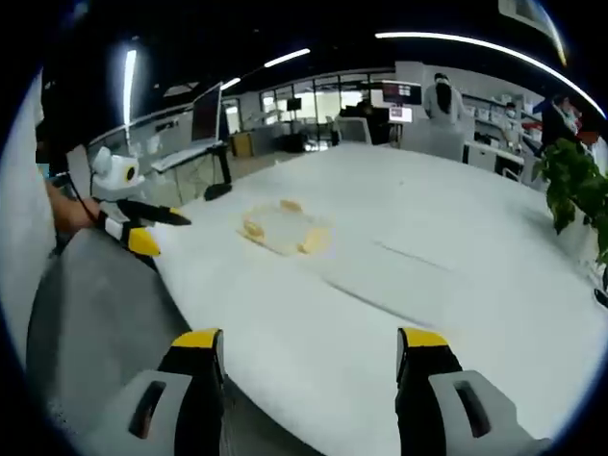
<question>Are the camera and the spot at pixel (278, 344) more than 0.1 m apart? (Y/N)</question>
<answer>Y.</answer>
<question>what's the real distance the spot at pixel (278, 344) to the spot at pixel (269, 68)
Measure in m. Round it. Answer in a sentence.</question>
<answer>The direct distance between the spot at pixel (278, 344) and the spot at pixel (269, 68) works out to 6.7 m.</answer>
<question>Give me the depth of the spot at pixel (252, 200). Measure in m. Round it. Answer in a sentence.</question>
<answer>In camera coordinates, the spot at pixel (252, 200) has a depth of 0.5 m.</answer>
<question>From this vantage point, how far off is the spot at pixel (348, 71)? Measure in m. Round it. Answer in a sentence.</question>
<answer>Looking through the camera, the spot at pixel (348, 71) is about 4.2 m away.</answer>
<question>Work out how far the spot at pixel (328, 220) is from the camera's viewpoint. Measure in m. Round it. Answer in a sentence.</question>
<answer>Seen from the camera, the spot at pixel (328, 220) lies at a depth of 0.4 m.</answer>
